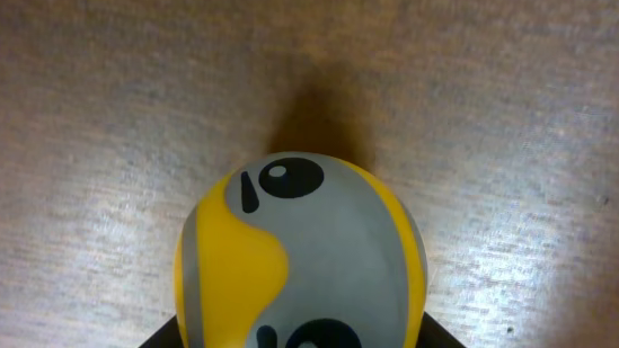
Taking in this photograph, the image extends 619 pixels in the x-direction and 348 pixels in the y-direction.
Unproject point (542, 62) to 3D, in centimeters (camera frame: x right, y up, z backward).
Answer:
(5.5, 2.6, -8.7)

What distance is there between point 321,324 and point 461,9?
0.242ft

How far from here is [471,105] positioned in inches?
3.66

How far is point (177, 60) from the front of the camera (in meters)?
0.095

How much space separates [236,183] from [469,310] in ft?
0.317

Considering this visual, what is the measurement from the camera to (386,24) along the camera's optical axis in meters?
0.086

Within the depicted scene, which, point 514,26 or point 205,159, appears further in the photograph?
point 205,159

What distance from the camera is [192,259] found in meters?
0.066

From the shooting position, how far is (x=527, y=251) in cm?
11.1

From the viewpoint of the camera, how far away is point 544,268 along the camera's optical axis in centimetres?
11.4

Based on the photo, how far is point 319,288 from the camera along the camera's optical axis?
62 mm

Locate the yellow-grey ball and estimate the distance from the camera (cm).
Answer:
(302, 274), 6.2 cm

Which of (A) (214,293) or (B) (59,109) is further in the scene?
(B) (59,109)

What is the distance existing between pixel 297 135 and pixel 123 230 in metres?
0.071

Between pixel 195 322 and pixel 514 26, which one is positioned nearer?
pixel 195 322

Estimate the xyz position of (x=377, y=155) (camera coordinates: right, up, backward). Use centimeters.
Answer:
(1.9, 0.5, -10.2)

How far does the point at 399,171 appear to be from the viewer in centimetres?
10.3

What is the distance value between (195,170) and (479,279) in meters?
0.097
